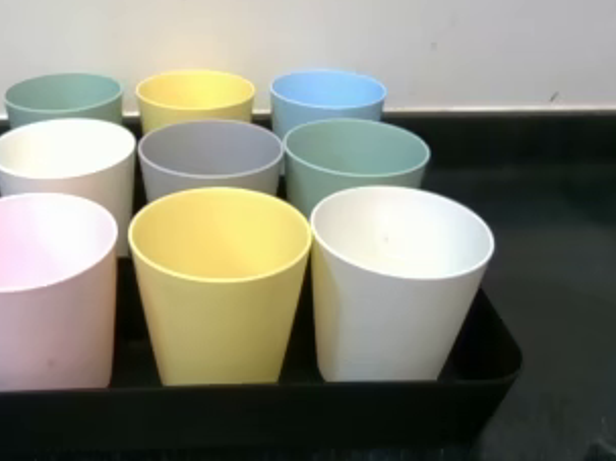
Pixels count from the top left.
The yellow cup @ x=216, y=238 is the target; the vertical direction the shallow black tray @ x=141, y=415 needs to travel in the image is up.
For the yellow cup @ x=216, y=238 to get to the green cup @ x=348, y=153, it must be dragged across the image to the right.
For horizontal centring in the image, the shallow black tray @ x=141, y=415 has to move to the right.
